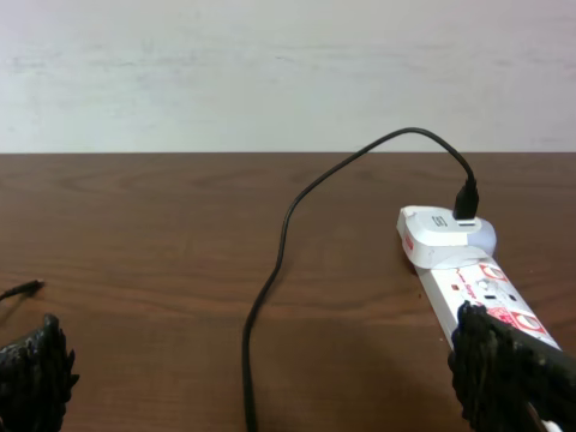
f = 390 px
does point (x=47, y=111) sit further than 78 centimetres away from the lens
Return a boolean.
False
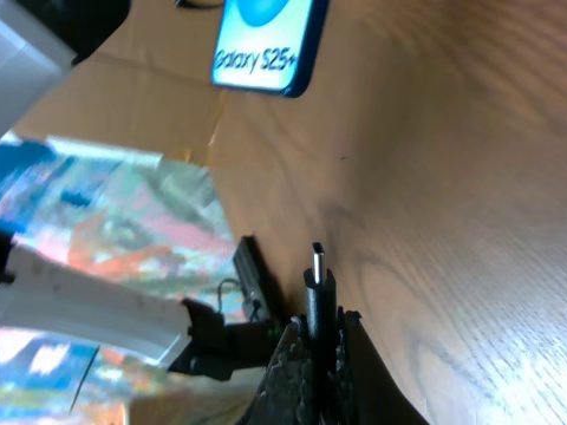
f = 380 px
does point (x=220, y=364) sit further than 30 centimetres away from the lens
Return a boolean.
True
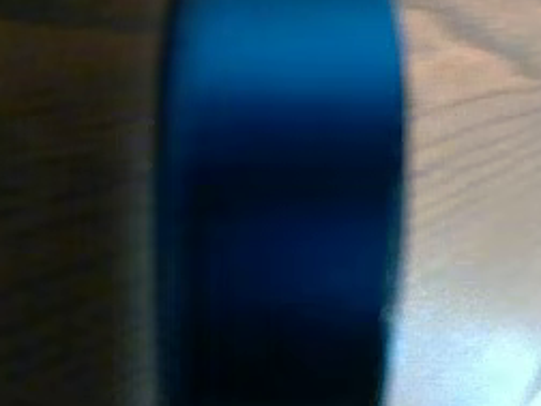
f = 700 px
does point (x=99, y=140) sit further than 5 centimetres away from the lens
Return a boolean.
True
